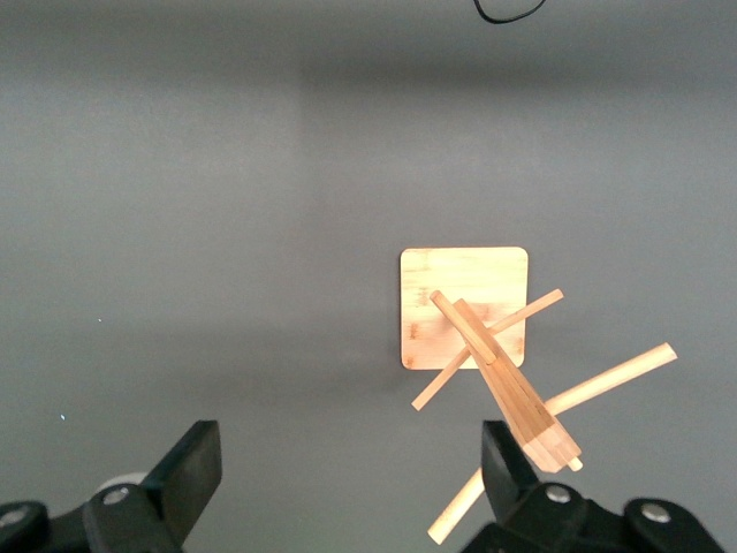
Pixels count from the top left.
Prompt: Distance of the spot at pixel <171, 395> from the lens?
Response: about 61.5 cm

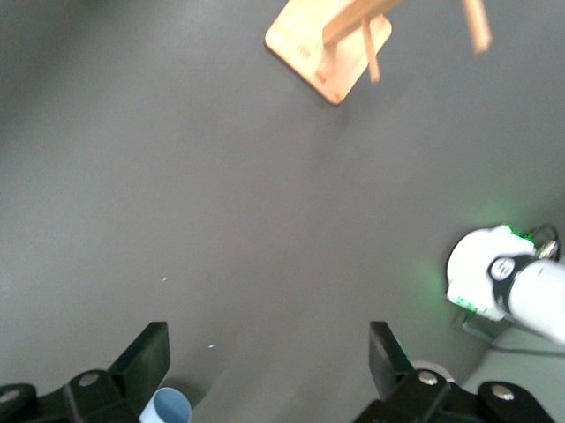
Prompt: Distance of the spot at pixel <11, 331> from the lens?
Response: about 54.4 cm

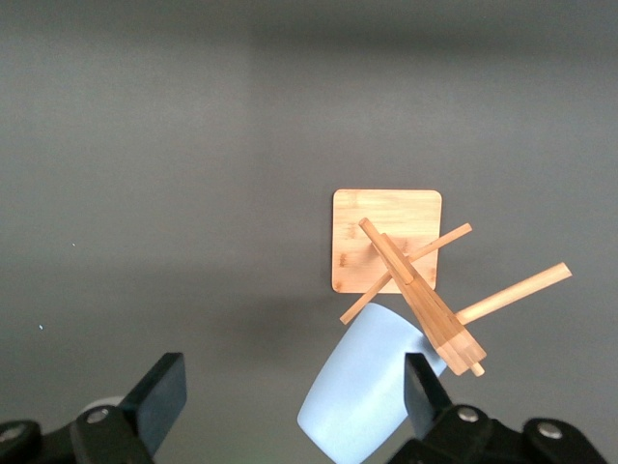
Prompt: Distance of the spot at pixel <238, 289> from the lens?
Response: about 59.4 cm

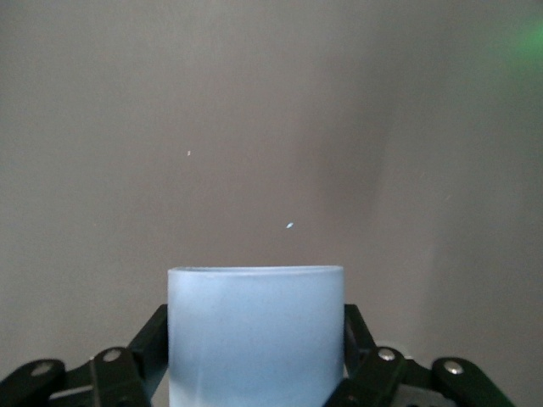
Prompt: Distance of the spot at pixel <44, 287> from the lens?
Response: about 39.2 cm

